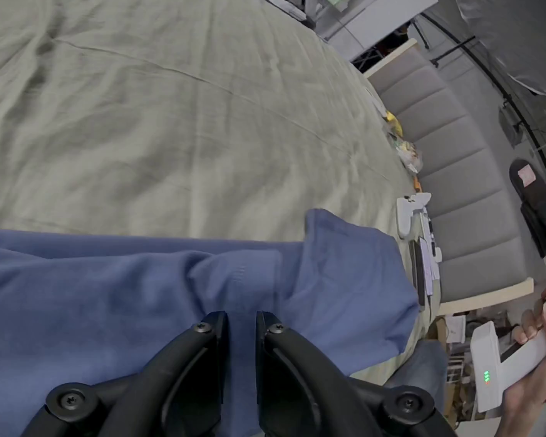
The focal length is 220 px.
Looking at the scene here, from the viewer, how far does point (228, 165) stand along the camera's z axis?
169 mm

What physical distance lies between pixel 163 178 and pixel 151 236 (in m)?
0.039

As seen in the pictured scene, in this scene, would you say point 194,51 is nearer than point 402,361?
Yes

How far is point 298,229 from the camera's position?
0.203 m

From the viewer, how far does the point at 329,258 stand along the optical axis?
0.681ft

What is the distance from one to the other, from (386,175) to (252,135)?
384mm

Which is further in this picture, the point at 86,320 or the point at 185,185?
the point at 185,185

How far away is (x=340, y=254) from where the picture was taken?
0.720 feet

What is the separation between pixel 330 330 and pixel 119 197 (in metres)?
0.189

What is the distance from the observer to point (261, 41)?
0.308 m

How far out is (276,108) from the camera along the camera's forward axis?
0.807 feet

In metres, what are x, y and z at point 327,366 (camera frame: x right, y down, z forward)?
(0.020, 0.051, 0.064)

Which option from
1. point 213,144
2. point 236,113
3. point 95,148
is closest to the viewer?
point 95,148

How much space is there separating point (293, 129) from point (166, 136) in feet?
0.533

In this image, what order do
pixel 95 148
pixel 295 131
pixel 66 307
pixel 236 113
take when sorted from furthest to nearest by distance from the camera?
pixel 295 131 > pixel 236 113 > pixel 95 148 > pixel 66 307

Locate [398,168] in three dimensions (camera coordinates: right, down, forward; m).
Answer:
(0.376, -0.146, 0.579)

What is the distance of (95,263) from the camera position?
0.297 ft

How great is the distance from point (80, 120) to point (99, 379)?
15.5 centimetres

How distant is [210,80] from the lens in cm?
18.7

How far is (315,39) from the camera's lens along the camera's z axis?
2.067 feet

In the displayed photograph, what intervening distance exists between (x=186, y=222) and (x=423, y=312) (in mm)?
547

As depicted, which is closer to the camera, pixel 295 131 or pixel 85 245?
pixel 85 245

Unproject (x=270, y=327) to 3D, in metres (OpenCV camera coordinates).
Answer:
(0.000, 0.048, 0.089)
